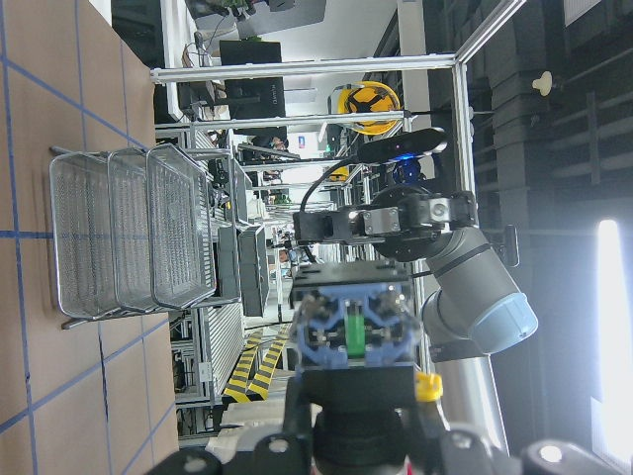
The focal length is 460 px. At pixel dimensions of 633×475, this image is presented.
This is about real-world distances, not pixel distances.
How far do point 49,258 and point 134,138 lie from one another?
518 mm

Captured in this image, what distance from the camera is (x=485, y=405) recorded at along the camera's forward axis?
57.6 centimetres

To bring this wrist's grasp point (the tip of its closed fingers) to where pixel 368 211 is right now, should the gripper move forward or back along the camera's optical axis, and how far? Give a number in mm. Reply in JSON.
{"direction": "forward", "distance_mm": 189}

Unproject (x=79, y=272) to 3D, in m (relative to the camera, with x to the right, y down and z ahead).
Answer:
(-0.390, 0.054, 0.747)

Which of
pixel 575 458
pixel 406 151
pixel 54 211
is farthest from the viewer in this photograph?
pixel 54 211

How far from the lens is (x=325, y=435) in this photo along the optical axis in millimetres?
118

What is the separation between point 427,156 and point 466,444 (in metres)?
0.337

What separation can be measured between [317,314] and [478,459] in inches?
2.06

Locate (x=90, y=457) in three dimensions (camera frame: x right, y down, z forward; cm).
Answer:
(-39.4, 37.7, 78.9)

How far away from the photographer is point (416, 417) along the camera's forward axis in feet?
0.388

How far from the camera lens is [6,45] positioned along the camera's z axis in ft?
2.058

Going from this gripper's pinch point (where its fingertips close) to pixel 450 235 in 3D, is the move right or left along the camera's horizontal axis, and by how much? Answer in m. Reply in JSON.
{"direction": "right", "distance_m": 0.111}

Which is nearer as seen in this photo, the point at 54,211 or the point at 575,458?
the point at 575,458

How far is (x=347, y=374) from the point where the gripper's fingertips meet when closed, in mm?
40

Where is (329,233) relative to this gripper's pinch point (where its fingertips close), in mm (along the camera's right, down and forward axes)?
(-5, -62, 166)

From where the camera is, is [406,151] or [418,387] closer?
[418,387]

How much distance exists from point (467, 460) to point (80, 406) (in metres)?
0.823

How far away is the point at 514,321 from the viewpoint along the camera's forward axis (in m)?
0.478

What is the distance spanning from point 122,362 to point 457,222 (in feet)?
2.780

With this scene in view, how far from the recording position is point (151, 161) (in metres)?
0.749

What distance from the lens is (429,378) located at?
0.129 meters

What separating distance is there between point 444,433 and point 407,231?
0.796ft

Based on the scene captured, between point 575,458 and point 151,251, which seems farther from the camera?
point 151,251

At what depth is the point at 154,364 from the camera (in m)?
1.182

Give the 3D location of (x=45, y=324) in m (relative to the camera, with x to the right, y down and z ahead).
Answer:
(-0.405, 0.125, 0.676)

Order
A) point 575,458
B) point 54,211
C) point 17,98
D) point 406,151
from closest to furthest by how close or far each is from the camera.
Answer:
point 575,458 < point 406,151 < point 17,98 < point 54,211

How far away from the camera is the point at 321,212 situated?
1.071 feet
